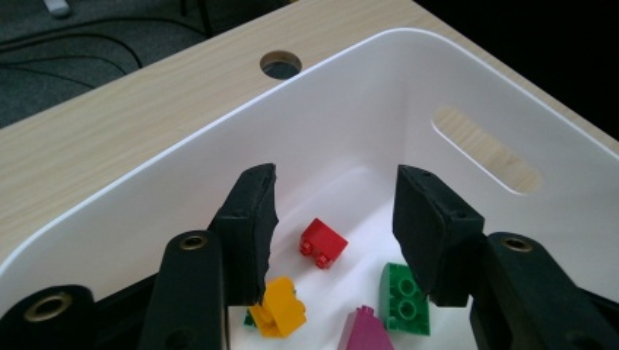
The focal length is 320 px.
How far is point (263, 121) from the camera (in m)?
0.17
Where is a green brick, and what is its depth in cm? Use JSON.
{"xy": [403, 305], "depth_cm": 23.3}
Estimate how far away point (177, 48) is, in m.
1.23
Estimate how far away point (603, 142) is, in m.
0.37
